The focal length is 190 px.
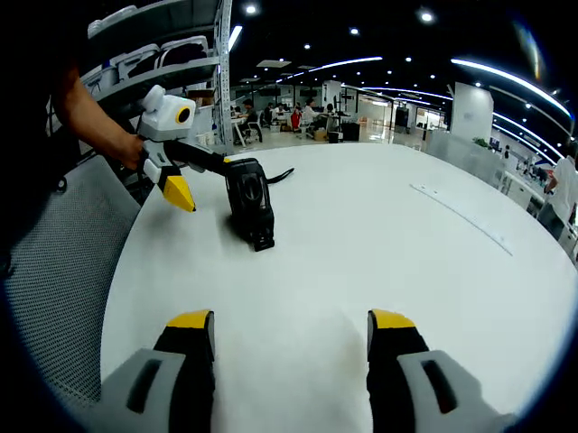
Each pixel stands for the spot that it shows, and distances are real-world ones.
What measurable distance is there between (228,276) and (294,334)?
3.49 inches

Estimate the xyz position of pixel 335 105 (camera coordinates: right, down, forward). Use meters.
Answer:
(1.187, -3.193, 4.415)

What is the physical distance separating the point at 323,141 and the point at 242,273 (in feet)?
14.880

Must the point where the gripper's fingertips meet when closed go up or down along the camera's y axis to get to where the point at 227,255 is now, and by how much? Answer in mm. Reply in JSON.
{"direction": "up", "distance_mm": 25}

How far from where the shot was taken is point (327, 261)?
0.196 m

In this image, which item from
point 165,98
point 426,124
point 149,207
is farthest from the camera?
point 426,124

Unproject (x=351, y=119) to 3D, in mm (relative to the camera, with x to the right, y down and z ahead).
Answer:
(1635, -2834, 4501)

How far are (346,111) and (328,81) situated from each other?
1309 mm

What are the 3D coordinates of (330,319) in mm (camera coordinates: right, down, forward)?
(32, 79, 140)

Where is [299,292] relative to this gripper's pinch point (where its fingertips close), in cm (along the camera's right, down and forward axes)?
(0.3, 0.1, 3.9)

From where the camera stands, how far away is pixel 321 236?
0.230m

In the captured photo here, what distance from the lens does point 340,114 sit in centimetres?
416.6

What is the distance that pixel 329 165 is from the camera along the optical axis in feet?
1.528

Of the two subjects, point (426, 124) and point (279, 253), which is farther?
point (426, 124)

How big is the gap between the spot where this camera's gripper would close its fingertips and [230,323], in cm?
5.9

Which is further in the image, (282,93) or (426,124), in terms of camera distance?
(282,93)

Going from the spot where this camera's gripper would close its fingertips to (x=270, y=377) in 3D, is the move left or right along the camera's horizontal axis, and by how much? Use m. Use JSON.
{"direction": "left", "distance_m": 0.019}

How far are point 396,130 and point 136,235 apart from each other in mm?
6042

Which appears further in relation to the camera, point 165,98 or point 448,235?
point 448,235

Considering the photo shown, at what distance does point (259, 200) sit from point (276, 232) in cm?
4.9

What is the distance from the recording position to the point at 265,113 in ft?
16.641

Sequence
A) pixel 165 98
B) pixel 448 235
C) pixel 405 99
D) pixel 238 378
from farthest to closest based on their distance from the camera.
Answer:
pixel 405 99, pixel 448 235, pixel 165 98, pixel 238 378

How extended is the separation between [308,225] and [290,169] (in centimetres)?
23.8

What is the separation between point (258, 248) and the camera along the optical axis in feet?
0.693

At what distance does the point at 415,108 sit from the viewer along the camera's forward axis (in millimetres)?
4314

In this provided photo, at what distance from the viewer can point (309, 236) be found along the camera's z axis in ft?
0.761

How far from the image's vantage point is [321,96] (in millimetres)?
4924
